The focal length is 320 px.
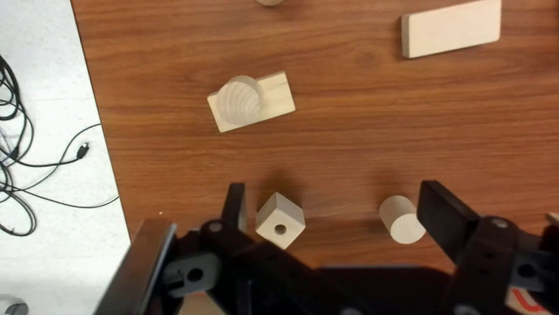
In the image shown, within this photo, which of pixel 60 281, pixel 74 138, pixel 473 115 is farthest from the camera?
pixel 60 281

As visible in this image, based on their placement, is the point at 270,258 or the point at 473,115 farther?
the point at 473,115

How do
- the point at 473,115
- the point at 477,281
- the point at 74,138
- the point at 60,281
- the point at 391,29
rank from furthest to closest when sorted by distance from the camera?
the point at 60,281, the point at 74,138, the point at 473,115, the point at 391,29, the point at 477,281

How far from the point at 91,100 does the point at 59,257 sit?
67.2 cm

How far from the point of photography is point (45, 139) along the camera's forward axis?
42.08 inches

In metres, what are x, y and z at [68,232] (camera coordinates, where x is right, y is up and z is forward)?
(-0.794, -0.282, 1.209)

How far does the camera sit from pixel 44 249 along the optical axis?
124.1 cm

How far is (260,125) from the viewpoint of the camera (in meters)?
0.261

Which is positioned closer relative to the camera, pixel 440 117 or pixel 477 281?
pixel 477 281

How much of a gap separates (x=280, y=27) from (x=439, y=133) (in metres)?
0.154

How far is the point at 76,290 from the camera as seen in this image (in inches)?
51.89

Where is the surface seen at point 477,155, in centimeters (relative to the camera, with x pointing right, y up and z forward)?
(16.8, 0.1, 27.2)

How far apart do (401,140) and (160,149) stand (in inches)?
7.93

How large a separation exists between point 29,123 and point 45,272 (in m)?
0.628

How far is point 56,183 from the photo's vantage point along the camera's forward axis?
1129 millimetres

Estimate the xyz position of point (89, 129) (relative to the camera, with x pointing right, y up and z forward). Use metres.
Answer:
(-0.624, 0.092, 1.055)

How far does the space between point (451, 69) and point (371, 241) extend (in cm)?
16.2

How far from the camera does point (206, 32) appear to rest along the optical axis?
0.776 feet

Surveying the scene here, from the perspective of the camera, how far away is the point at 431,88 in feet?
0.827

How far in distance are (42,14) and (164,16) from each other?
1003 mm

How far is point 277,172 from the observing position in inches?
10.86

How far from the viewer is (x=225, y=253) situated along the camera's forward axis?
0.323ft

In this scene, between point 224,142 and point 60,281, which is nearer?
point 224,142
